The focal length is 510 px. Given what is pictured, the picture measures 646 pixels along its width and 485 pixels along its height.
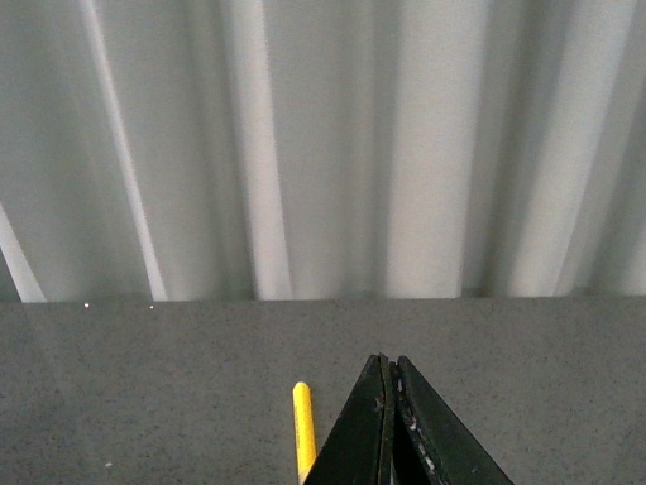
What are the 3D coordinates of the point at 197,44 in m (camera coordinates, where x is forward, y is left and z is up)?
(0.520, 0.127, 0.201)

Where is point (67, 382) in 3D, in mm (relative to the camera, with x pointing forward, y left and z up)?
(503, 256, -140)

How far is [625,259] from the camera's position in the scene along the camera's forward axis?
24.77 inches

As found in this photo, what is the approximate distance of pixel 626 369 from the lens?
0.496 metres

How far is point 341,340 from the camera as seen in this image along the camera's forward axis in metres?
0.547

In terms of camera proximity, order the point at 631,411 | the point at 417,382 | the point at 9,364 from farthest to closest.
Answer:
the point at 9,364 > the point at 631,411 > the point at 417,382

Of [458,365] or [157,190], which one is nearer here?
[458,365]

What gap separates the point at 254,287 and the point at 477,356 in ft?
0.960

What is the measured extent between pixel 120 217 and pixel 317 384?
318 millimetres

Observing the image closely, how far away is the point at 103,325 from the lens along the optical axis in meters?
0.583

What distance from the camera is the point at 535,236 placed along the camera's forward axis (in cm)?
59.9

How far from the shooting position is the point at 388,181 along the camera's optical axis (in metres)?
0.579

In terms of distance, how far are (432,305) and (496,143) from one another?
201 mm

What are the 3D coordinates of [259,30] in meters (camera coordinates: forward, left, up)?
(0.469, 0.058, 0.194)

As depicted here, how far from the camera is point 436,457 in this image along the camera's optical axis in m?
0.068

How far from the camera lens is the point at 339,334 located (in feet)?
1.825

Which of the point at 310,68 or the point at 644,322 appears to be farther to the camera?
the point at 644,322

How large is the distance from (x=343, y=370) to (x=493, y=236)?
278mm

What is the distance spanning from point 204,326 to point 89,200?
212mm

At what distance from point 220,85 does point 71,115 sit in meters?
0.173

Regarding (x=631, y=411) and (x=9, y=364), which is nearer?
(x=631, y=411)

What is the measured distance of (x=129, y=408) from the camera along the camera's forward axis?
46.9cm

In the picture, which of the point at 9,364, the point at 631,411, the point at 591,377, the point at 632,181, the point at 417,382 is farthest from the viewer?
the point at 632,181
